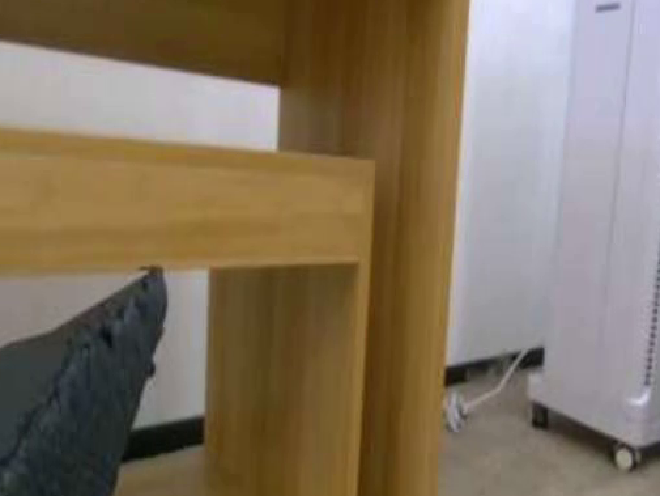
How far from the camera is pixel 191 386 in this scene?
51.93 inches

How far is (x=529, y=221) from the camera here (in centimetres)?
202.0

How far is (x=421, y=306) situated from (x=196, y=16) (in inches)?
17.00

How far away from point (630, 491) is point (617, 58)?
722mm

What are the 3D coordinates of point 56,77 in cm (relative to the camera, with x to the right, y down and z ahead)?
(-47.5, -22.2, 116.0)

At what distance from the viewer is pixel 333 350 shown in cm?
81.9

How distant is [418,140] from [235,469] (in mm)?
496

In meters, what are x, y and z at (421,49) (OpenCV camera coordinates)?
(0.119, -0.189, 0.810)

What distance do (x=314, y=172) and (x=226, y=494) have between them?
0.45 metres

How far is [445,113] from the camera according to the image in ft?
2.59

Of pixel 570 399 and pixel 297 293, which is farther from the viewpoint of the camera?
pixel 570 399

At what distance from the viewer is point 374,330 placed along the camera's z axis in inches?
34.50

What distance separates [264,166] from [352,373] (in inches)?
9.22

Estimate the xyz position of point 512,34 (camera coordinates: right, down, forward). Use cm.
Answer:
(55.4, -47.8, 189.1)

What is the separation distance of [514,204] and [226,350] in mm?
1220

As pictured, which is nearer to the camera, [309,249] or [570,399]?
[309,249]

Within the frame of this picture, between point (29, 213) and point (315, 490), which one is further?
point (315, 490)

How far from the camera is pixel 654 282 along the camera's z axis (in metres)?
1.33

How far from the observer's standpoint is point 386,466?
33.94 inches

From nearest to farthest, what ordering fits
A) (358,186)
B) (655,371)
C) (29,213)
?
(29,213) < (358,186) < (655,371)

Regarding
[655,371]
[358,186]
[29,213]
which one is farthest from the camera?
[655,371]

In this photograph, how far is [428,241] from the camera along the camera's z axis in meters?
0.81

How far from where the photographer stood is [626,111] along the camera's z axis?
1385mm
